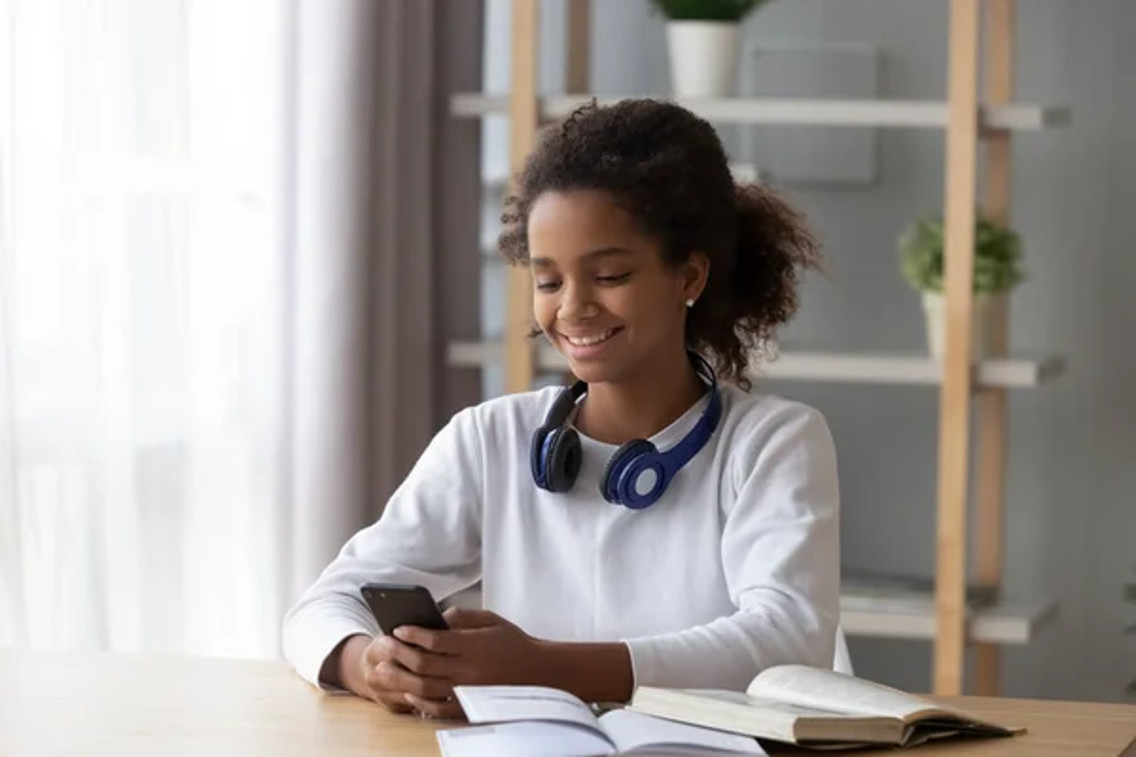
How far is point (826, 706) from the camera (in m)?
2.762
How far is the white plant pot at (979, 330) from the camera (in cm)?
438.2
